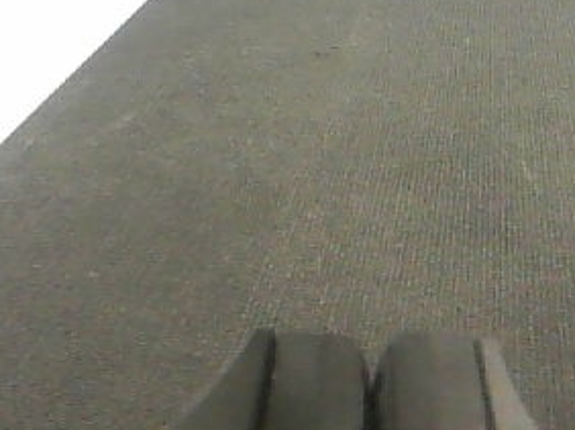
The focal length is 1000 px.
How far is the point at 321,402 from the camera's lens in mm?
98

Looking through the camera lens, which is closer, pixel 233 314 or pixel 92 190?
pixel 233 314

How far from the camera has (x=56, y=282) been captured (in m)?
0.356

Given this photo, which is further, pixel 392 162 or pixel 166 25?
pixel 166 25

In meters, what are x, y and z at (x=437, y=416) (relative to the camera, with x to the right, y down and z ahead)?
(0.014, 0.020, 0.097)

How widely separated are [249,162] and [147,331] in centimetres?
12.6

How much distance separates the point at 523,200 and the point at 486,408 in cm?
32.1

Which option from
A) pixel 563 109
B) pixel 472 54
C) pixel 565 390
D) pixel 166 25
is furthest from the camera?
pixel 166 25

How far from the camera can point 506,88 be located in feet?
1.684

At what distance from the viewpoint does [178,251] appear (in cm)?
37.3

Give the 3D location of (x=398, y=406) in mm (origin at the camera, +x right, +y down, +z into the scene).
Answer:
(11, 19, 99)

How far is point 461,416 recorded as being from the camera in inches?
3.83

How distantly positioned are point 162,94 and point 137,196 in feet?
0.352

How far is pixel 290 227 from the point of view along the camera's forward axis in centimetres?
38.8

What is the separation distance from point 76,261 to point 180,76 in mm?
181

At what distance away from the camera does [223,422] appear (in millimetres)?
96

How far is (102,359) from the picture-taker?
0.317 meters

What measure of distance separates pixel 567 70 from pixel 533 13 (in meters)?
0.097

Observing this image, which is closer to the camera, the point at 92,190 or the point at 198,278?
the point at 198,278

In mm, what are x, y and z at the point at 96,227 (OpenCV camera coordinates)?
(-72, 5, 389)

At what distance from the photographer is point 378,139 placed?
18.08 inches

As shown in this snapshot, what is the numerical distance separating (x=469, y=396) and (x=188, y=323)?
240mm

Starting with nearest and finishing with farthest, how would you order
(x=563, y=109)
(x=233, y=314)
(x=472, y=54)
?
(x=233, y=314), (x=563, y=109), (x=472, y=54)
